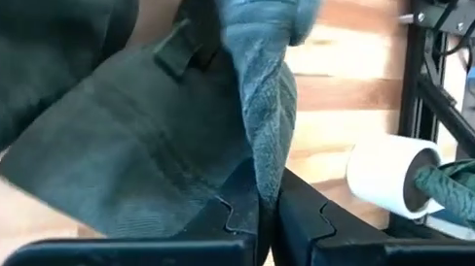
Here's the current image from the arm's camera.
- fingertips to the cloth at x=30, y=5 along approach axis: 0.114 meters
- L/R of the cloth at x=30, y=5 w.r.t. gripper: left
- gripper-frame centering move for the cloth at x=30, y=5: left: 0.141 meters; up: 0.057 meters
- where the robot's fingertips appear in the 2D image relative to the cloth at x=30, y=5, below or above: below
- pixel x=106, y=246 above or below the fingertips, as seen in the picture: below
